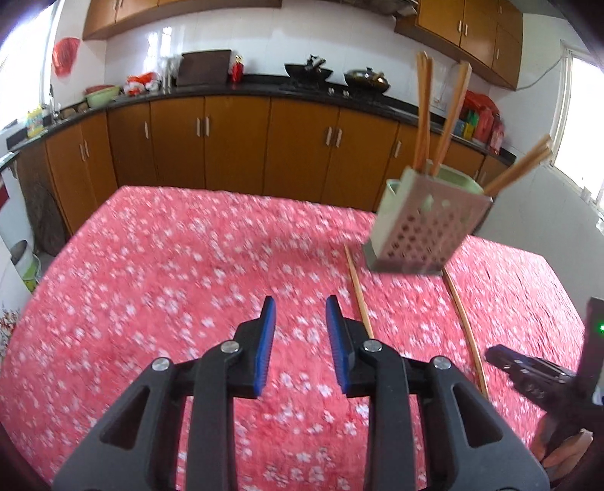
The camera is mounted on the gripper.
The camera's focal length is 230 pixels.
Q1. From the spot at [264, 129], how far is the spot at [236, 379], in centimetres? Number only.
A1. 133.2

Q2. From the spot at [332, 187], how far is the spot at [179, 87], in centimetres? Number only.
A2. 136.0

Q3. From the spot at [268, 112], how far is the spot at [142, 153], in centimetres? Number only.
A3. 88.2

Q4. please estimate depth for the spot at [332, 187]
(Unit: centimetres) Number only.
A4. 144.8

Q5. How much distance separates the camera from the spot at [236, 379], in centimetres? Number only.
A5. 6.4

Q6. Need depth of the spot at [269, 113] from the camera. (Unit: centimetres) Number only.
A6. 112.0

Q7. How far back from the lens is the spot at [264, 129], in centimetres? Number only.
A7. 118.0

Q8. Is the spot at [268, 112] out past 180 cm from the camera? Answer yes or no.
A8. no

